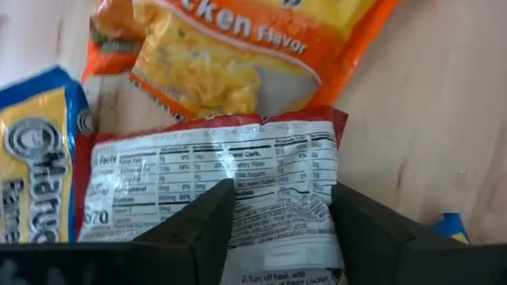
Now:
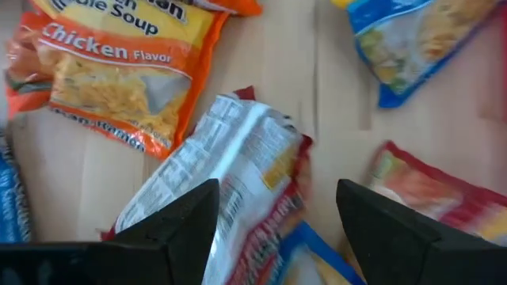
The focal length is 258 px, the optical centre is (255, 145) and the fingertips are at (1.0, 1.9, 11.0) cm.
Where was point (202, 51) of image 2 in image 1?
[347, 44]
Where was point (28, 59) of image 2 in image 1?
[121, 9]
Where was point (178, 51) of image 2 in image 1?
[318, 39]
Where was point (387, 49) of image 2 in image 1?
out of view
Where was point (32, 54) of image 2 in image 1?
[126, 3]
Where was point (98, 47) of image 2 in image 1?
[214, 11]
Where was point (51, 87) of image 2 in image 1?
[137, 53]
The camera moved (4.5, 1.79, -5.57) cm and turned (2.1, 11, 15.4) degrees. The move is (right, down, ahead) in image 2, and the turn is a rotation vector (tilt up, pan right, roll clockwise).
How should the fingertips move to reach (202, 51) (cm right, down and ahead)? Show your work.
In image 1: (347, 44)
Lens distortion: small
With the camera's turn undone = (347, 44) rotated by (-2.1, -11, -15.4) degrees = (267, 45)
Shift in x = 267 - 202 = 65 px
Pixels from centre = 267 - 255 = 12 px
Depth = (focal length * move right - pixels from centre * move ahead) / shift = (258 * 4.5 - 12 * (-5.57)) / 65 = (1161 - (-66.84)) / 65 = 1227.84 / 65 = 18.9 cm
Right of the camera = (x - centre x) * depth / focal length = (202 - 255) * 18.9 / 258 = -3.9 cm
Down from the camera = (y - centre y) * depth / focal length = (51 - 145) * 18.9 / 258 = -6.9 cm
Offset = (right, down, depth) - fingertips = (-3.9, -6.9, 18.9) - (1.0, 1.9, 11.0) = (-4.9, -8.8, 7.9) cm
If I closed now, would that point be between the fingertips? no
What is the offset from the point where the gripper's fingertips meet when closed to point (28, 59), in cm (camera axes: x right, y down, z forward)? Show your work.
In image 1: (121, 9)
Lens distortion: small
With the camera's turn undone = (121, 9) rotated by (-2.1, -11, -15.4) degrees = (17, 54)
Shift in x = 17 - 28 = -11 px
Pixels from centre = 17 - 255 = -238 px
Depth = (focal length * move right - pixels from centre * move ahead) / shift = (258 * 4.5 - (-238) * (-5.57)) / (-11) = (1161 - 1325.66) / (-11) = -164.66 / (-11) = 15.0 cm
Right of the camera ~ -13.5 cm
Down from the camera ~ -5.0 cm
Offset = (right, down, depth) - fingertips = (-13.5, -5.0, 15.0) - (1.0, 1.9, 11.0) = (-14.5, -6.9, 4.0) cm
If I closed now, would that point be between the fingertips? no
